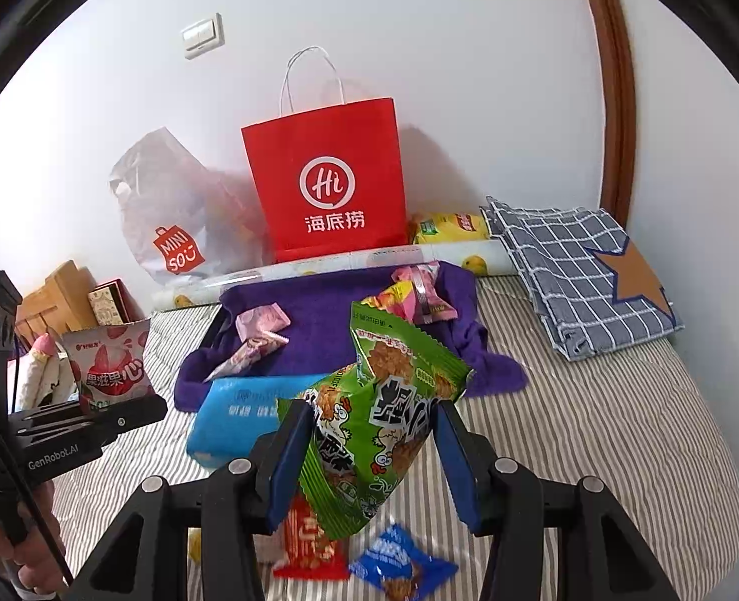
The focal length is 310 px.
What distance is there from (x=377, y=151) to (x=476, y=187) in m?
0.246

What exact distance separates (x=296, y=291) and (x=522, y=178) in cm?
47.9

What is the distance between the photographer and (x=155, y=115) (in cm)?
44.8

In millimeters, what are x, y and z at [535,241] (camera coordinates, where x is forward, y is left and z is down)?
(417, -252, -94)

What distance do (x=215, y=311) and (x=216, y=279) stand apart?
54mm

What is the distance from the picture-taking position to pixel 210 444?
0.206 m

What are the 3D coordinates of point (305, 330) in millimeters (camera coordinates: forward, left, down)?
(395, 83, 39)

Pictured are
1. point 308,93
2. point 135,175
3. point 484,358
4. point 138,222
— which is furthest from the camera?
point 308,93

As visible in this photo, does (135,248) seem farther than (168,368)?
Yes

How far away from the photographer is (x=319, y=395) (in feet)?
0.367

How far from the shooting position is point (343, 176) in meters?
0.429

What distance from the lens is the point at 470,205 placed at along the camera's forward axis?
56.8cm

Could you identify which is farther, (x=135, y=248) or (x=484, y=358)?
(x=135, y=248)

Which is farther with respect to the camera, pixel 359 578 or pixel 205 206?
pixel 205 206

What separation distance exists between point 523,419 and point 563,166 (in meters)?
0.529

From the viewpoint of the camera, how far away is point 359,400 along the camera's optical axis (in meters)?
0.100

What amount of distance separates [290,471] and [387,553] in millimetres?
151

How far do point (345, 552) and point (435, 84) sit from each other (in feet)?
2.132

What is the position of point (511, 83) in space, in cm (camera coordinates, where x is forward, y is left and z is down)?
(42.1, -25.9, -41.1)

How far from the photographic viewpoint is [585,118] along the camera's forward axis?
1.408 feet

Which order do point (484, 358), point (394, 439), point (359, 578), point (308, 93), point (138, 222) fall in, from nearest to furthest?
point (394, 439) → point (359, 578) → point (484, 358) → point (138, 222) → point (308, 93)

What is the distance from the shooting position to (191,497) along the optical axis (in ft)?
0.199

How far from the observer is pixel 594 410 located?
23.9cm
